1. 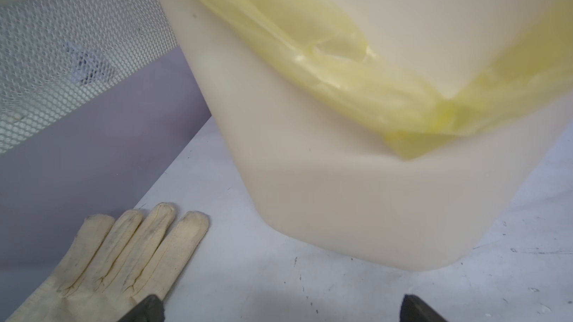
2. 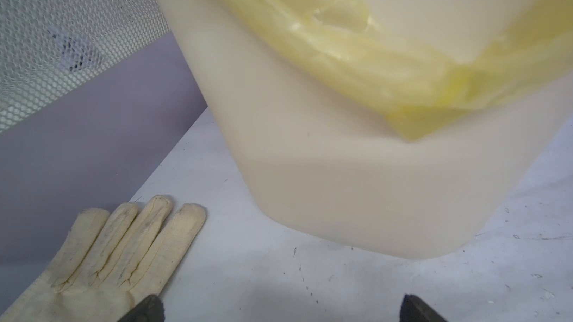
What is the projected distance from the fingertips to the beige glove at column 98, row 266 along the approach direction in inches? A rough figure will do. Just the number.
4

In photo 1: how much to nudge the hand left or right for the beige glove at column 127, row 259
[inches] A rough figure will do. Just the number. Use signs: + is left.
5

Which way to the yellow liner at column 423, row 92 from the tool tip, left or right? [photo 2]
right

